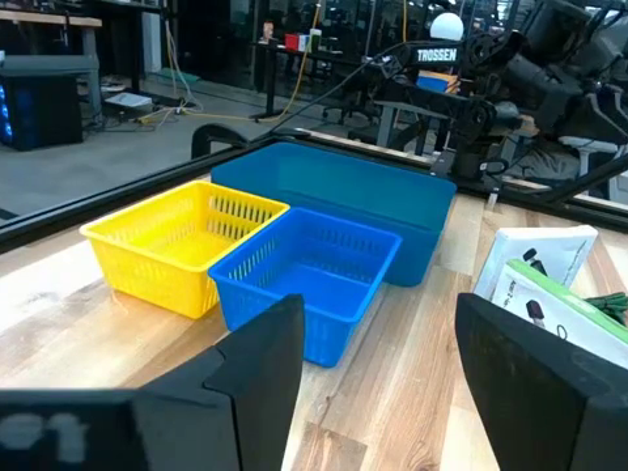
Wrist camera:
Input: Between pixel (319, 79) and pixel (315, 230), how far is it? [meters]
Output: I'd say 4.15 m.
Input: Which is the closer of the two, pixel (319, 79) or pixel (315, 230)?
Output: Looks like pixel (315, 230).
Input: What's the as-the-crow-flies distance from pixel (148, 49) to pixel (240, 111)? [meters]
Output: Somewhere around 1.03 m.
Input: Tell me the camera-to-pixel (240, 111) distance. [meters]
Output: Maybe 4.44 m.
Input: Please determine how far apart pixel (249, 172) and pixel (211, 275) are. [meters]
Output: My estimate is 0.26 m.
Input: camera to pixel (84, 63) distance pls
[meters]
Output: 3.01 m from the camera.
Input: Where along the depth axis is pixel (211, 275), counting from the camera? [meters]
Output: Maybe 0.30 m.
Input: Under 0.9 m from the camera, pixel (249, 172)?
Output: yes
